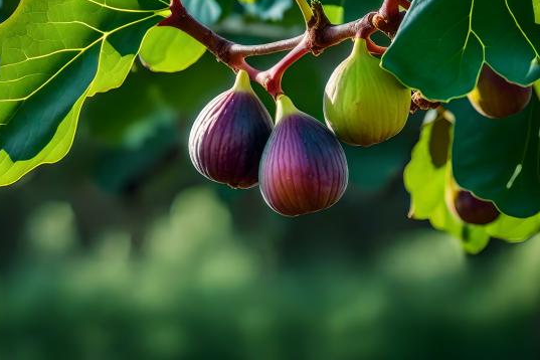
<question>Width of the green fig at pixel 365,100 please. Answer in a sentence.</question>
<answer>The width of the green fig at pixel 365,100 is 4.0 centimetres.</answer>
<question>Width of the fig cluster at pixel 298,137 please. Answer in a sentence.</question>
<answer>For the fig cluster at pixel 298,137, the width is 10.5 centimetres.</answer>
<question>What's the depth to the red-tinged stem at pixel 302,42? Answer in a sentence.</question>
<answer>The picture puts the red-tinged stem at pixel 302,42 at a depth of 79.2 centimetres.</answer>
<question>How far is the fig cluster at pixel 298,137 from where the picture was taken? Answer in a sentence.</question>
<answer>The distance between the lens and the fig cluster at pixel 298,137 is 79.4 centimetres.</answer>
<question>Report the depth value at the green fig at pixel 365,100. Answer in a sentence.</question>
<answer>The range from the camera to the green fig at pixel 365,100 is 77.6 centimetres.</answer>
